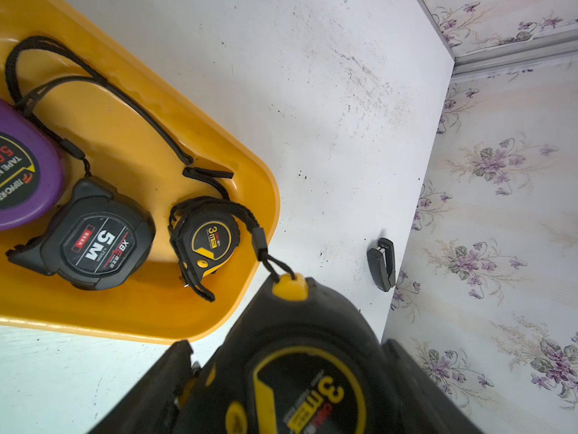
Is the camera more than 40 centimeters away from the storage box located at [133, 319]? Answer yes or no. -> no
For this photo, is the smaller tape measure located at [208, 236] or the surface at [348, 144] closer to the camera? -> In the comparison between the smaller tape measure located at [208, 236] and the surface at [348, 144], the closer to the camera is the smaller tape measure located at [208, 236].
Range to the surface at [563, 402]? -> The camera depth at the surface at [563, 402] is 41.8 centimeters.
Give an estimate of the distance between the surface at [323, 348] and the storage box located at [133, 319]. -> The distance from the surface at [323, 348] to the storage box located at [133, 319] is 18.4 centimeters.
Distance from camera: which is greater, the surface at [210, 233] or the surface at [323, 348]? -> Comparing how far the surface at [210, 233] and the surface at [323, 348] are from the camera, the farther is the surface at [210, 233].
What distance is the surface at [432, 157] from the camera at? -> The surface at [432, 157] has a depth from the camera of 62.7 centimeters.
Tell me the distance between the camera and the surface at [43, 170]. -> The picture puts the surface at [43, 170] at a depth of 15.8 centimeters.
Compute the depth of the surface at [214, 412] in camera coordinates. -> The camera is separated from the surface at [214, 412] by 6.9 centimeters.
